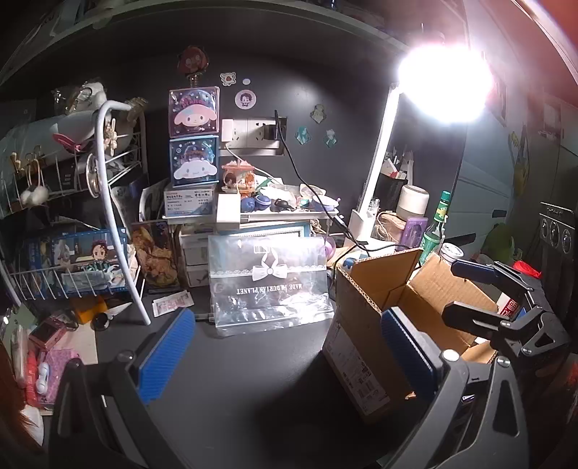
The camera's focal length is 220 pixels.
<question>Please tell me the depth of the counter at (253, 379) as seen from the camera.</question>
<answer>From the look of it, the counter at (253, 379) is 28 centimetres from the camera.</answer>
<question>Estimate the camera's range to pixel (258, 402).</question>
<answer>The photo places pixel (258, 402) at a depth of 25 centimetres.</answer>
<question>Looking at this photo, what's the depth of the plastic bag at (269, 280)?</question>
<answer>In camera coordinates, the plastic bag at (269, 280) has a depth of 40 centimetres.</answer>
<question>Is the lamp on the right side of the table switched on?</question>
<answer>Yes, it's shining brightly</answer>
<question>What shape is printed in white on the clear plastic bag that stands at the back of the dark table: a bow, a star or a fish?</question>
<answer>Bow</answer>
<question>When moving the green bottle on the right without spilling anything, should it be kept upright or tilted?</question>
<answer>Upright</answer>
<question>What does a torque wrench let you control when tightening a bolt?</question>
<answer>It lets you control how much turning force is applied to the bolt.</answer>
